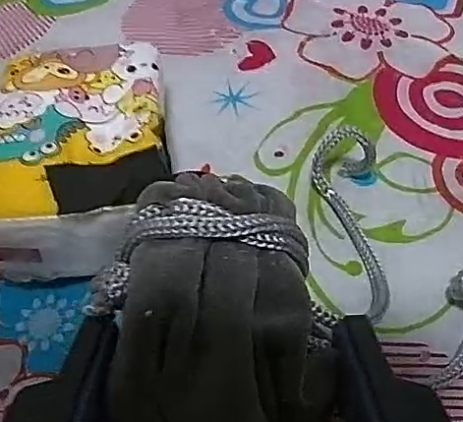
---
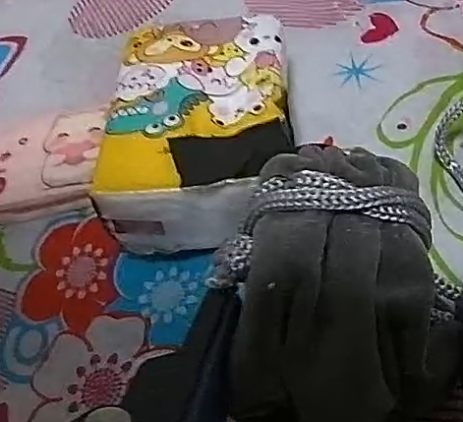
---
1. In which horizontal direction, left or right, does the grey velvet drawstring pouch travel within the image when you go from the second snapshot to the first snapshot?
Left
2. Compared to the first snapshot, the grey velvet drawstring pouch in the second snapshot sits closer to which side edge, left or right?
Right
